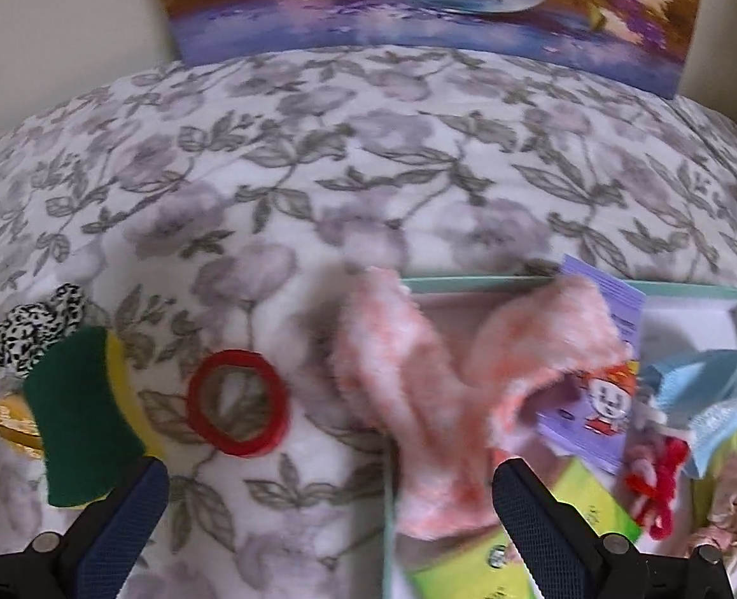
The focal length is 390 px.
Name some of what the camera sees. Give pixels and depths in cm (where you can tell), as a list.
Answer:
- pink sock (416, 406): 14.1 cm
- red ring (238, 403)

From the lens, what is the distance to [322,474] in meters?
0.179

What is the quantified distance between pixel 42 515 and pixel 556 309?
325 millimetres

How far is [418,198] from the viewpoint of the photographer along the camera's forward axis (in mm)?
251

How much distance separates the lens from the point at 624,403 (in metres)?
0.158

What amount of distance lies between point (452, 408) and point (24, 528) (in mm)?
287

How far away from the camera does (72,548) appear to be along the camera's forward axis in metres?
0.049

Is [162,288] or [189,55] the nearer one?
[162,288]

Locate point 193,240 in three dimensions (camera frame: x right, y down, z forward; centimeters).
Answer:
(-11.8, -4.2, 24.6)

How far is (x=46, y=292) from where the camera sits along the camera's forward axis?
0.222m

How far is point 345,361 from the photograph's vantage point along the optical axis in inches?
6.44

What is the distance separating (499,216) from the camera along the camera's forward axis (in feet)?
0.802

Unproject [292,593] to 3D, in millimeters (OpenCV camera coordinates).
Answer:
(-34, 144, 150)

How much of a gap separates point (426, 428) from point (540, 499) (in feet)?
0.200

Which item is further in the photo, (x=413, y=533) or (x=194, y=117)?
(x=194, y=117)

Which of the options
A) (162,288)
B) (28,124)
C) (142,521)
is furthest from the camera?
(28,124)

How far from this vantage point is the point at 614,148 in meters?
0.279

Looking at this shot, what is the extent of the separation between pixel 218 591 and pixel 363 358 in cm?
14.5
